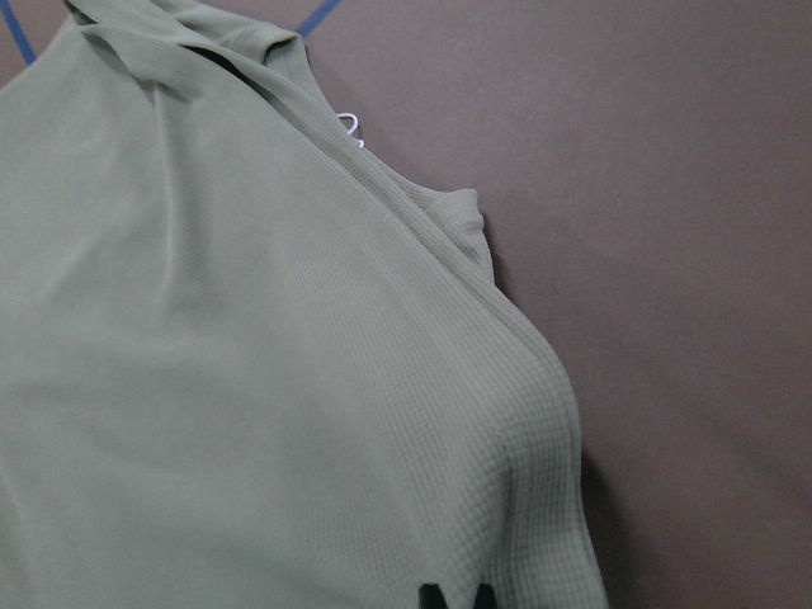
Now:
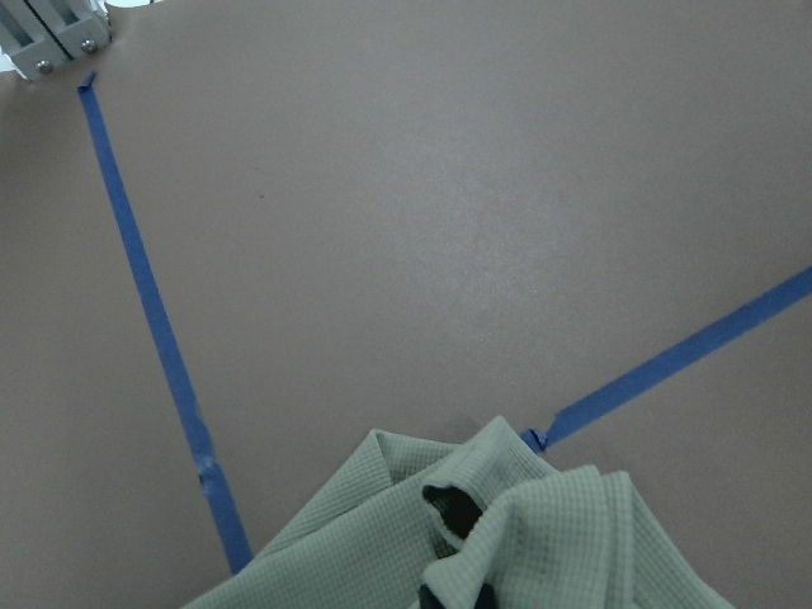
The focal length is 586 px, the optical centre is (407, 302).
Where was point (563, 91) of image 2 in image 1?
out of view
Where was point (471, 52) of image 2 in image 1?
out of view
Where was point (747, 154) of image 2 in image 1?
out of view
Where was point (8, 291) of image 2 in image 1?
out of view
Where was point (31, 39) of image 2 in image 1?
out of view
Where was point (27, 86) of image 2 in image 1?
out of view
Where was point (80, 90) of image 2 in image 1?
out of view
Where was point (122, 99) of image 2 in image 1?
out of view
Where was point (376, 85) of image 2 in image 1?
out of view
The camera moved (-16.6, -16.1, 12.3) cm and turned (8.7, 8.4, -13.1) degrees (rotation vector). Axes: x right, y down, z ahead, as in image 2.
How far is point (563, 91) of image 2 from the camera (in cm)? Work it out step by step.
Match in image 1: out of view, so can't triangulate
Estimated depth ≈ 32.2 cm
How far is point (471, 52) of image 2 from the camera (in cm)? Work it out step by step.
Match in image 1: out of view, so can't triangulate
Estimated depth ≈ 35.0 cm
